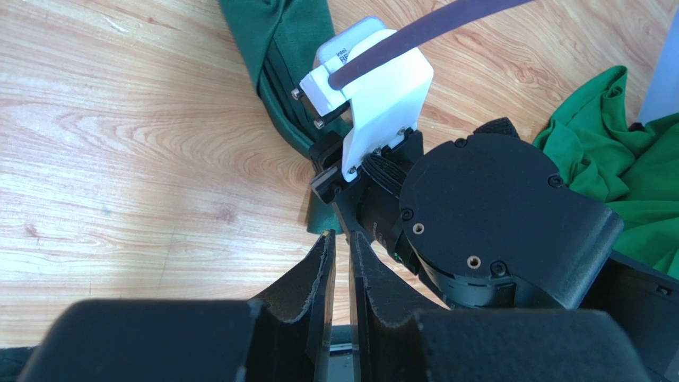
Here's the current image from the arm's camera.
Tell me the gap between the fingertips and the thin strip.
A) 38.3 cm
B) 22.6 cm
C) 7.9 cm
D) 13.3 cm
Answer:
C) 7.9 cm
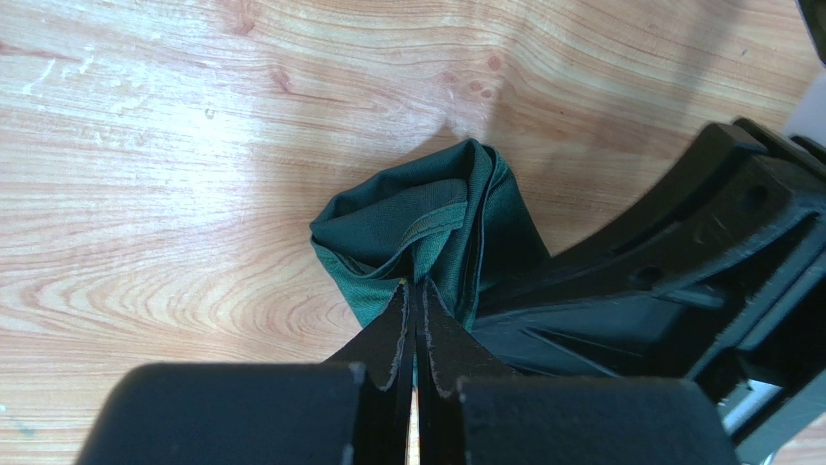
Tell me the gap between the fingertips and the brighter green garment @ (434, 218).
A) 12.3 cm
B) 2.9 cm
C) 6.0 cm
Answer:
B) 2.9 cm
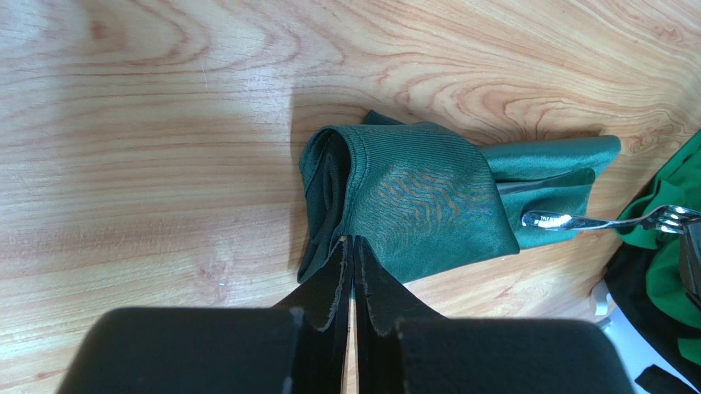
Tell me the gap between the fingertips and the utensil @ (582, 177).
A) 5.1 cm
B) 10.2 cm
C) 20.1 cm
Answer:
C) 20.1 cm
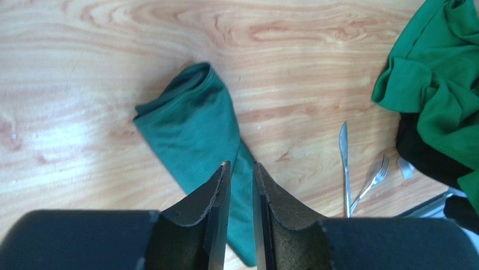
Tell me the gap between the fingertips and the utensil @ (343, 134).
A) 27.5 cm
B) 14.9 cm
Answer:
A) 27.5 cm
